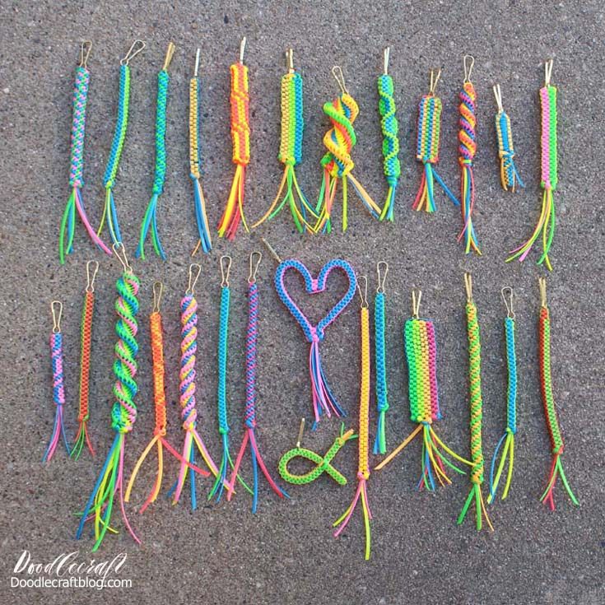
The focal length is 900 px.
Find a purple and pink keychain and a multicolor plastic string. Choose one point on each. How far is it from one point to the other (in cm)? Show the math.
Purple and pink keychain: pixel (316, 331), depth: about 75.4 cm
Multicolor plastic string: pixel (118, 409), depth: about 73.1 cm
Offset in the image plane: about 17.3 cm
Depth offset = 75.4 - 73.1 = 2.3 cm
Straight-line distance = sqrt(offset in the image plane^2 + depth offset^2) = sqrt(17.3^2 + 2.3^2) = 17.5 cm
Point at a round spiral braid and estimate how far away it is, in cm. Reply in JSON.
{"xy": [467, 163], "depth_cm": 77.9}
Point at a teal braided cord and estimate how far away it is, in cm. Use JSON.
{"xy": [380, 373], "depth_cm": 75.1}
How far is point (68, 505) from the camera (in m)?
0.731
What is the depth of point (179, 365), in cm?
75.2
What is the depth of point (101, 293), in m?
0.754
